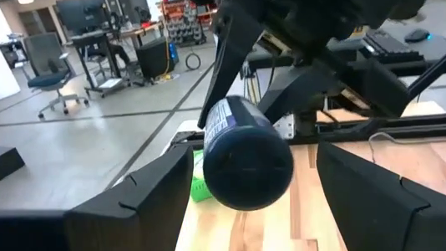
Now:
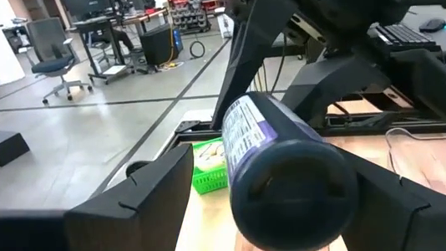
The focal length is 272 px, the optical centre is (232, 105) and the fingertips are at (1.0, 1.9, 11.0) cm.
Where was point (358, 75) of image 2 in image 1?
[319, 81]
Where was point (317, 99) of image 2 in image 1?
[286, 101]
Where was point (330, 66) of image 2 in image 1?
[295, 74]
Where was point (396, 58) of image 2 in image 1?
[353, 66]
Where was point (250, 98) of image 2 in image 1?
[227, 100]
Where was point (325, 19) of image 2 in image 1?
[289, 36]
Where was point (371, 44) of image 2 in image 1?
[330, 55]
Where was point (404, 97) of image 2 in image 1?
[363, 99]
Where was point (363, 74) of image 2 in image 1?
[323, 80]
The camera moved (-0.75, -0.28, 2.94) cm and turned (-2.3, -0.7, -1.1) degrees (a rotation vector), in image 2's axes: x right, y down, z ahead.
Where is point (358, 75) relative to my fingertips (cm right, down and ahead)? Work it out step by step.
Match in image 1: (319, 81)
Lens distortion: small
Corrected for the turn = (319, 81) rotated by (2.3, 0.7, 1.1) degrees = (324, 72)
Shift in x = 324 - 358 = -34 px
Pixels from centre = 324 - 232 = 92 px
Depth = (focal length · move right - pixels from centre · move ahead) / shift = (272 · (-0.75) - 92 · 2.94) / (-34) = (-204 - 270.48) / (-34) = -474.48 / (-34) = 14.0 cm
Right of the camera = (x - centre x) · depth / focal length = (358 - 232) · 14.0 / 272 = 6.5 cm
Down from the camera = (y - centre y) · depth / focal length = (75 - 105) · 14.0 / 272 = -1.5 cm
Offset = (right, down, depth) - fingertips = (6.5, -1.5, 14.0) - (1.0, 1.9, 11.0) = (5.5, -3.4, 3.0) cm
Between the fingers? no
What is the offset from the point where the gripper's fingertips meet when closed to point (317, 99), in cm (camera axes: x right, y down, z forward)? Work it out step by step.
Match in image 1: (286, 101)
Lens distortion: small
Corrected for the turn = (286, 101) rotated by (2.3, 0.7, 1.1) degrees = (290, 91)
Shift in x = 290 - 317 = -27 px
Pixels from centre = 290 - 232 = 58 px
Depth = (focal length · move right - pixels from centre · move ahead) / shift = (272 · (-0.75) - 58 · 2.94) / (-27) = (-204 - 170.52) / (-27) = -374.52 / (-27) = 13.9 cm
Right of the camera = (x - centre x) · depth / focal length = (317 - 232) · 13.9 / 272 = 4.3 cm
Down from the camera = (y - centre y) · depth / focal length = (99 - 105) · 13.9 / 272 = -0.3 cm
Offset = (right, down, depth) - fingertips = (4.3, -0.3, 13.9) - (1.0, 1.9, 11.0) = (3.3, -2.2, 2.9) cm
Between the fingers? no
